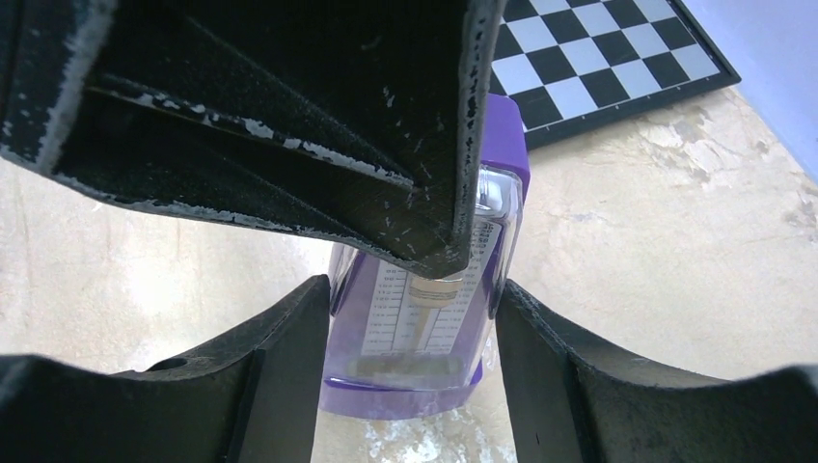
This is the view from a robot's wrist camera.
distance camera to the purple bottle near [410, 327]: 13 cm
